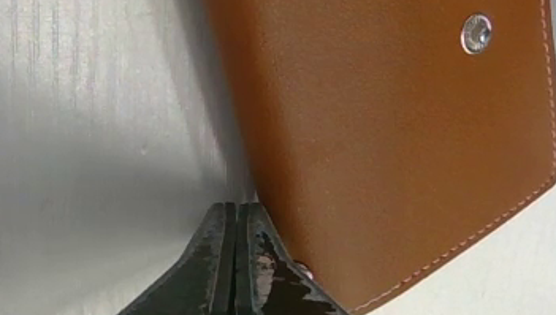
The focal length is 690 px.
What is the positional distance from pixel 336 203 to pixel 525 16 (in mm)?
60

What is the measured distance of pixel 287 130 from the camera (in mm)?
136

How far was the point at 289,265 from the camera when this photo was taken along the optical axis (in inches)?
4.12

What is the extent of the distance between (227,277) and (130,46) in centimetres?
5.2

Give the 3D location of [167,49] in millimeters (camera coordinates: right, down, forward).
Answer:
(-22, -21, 133)

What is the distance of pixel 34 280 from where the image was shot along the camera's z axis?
0.131 meters

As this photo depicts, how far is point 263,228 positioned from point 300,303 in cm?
3.4

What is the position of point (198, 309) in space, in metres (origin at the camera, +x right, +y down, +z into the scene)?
(-0.010, 0.019, 0.087)

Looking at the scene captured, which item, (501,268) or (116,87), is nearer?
(116,87)

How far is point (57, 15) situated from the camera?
119 millimetres

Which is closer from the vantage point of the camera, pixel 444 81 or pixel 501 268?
pixel 444 81

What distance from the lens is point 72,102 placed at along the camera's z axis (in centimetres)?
12.5

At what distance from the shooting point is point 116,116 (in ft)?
0.429

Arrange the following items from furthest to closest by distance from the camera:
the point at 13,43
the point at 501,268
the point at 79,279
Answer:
the point at 501,268, the point at 79,279, the point at 13,43

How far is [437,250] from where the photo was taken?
163 mm

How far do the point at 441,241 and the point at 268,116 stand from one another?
0.183 ft

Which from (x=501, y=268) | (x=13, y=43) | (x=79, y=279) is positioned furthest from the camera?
(x=501, y=268)

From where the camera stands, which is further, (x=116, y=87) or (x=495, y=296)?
(x=495, y=296)

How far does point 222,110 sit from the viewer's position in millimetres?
144

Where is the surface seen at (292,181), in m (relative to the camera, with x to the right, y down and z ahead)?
(0.003, 0.005, 0.141)

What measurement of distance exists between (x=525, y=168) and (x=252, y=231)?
0.262ft

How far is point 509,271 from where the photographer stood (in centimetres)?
22.3

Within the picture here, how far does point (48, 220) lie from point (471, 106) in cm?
9.4
